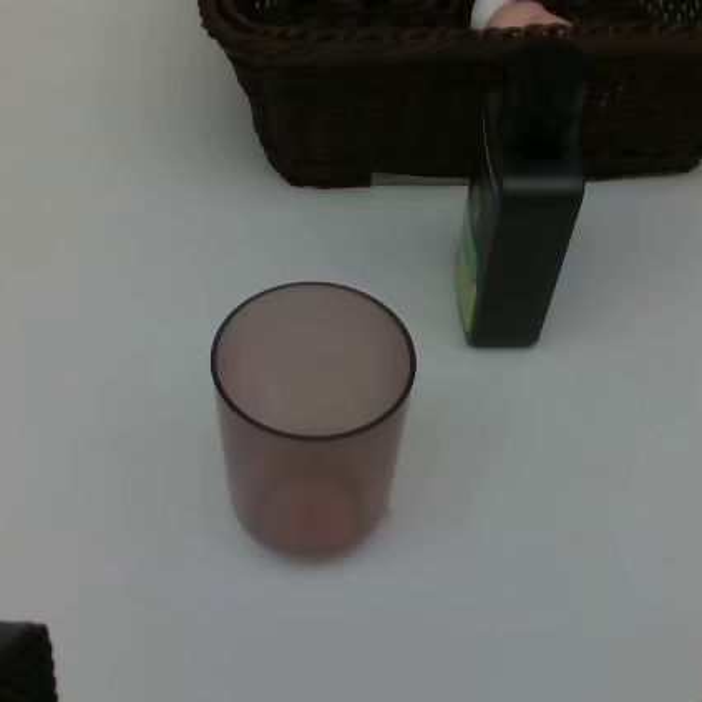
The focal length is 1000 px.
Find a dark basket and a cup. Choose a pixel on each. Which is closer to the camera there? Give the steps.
Dark basket: pixel (360, 100), depth ≈ 48.1 cm
Cup: pixel (312, 415), depth ≈ 41.1 cm
Depths: 41.1 < 48.1
Closer to the camera: cup
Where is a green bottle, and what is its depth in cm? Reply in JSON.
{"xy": [523, 231], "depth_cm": 40.5}
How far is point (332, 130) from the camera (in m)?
0.50
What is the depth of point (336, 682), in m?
0.37
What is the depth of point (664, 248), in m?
0.53
